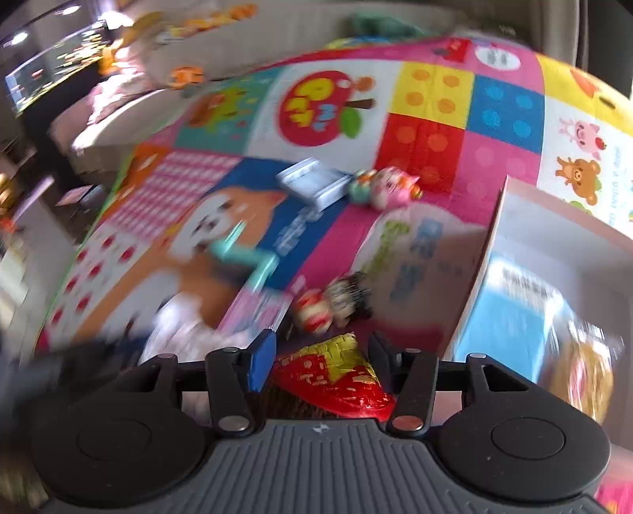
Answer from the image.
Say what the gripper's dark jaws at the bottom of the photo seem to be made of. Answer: They seem to be made of black plastic.
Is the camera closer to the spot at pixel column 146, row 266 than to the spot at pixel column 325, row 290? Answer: no
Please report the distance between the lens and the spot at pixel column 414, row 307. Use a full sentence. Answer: The spot at pixel column 414, row 307 is at a depth of 8.9 in.
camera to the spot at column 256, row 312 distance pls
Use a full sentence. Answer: The camera is separated from the spot at column 256, row 312 by 8.6 in.
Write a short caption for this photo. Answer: A robot gripper reaches towards small toys and packets scattered on a colourful patchwork-print mat.
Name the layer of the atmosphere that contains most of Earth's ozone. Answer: The stratosphere
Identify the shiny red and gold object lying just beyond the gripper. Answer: It is a shiny wrapped packet, probably of a snack or sweet.
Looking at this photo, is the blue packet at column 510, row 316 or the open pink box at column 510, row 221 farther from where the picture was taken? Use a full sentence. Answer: Looking at the blue packet at column 510, row 316 and the open pink box at column 510, row 221, the one further back is the open pink box.
